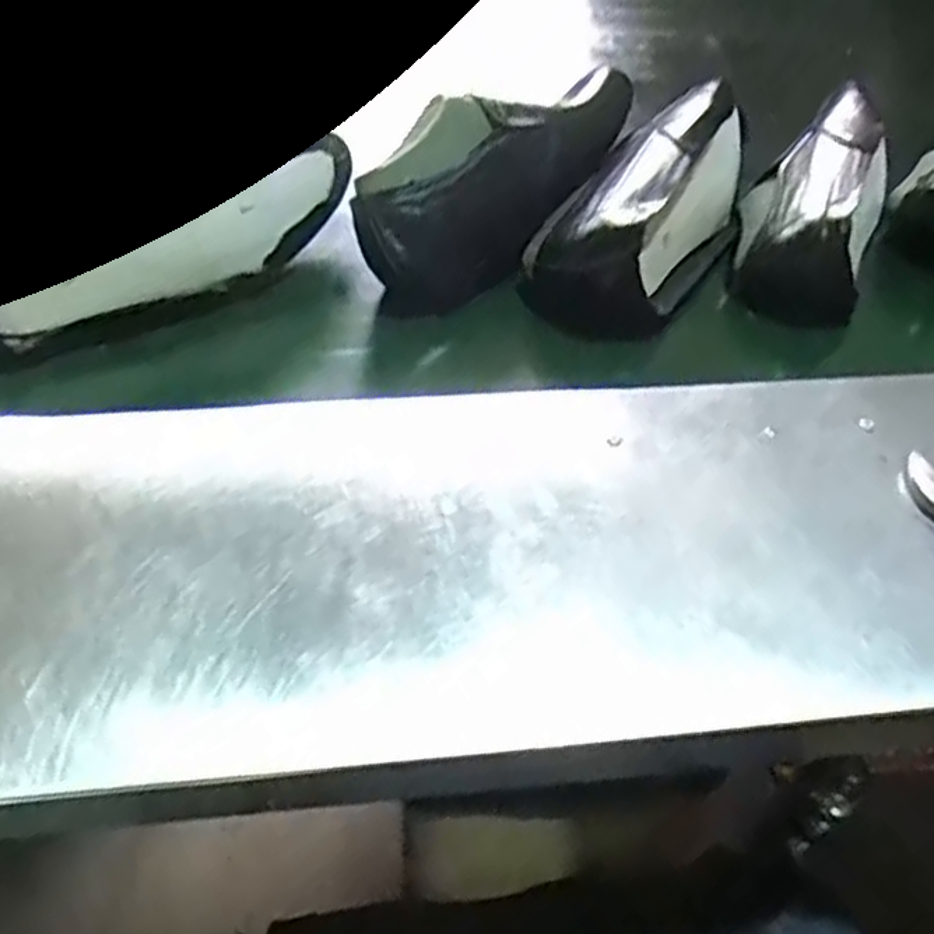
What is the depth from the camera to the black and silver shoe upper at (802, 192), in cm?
71.0
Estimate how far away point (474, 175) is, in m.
0.633
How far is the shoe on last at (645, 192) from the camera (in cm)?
68.9
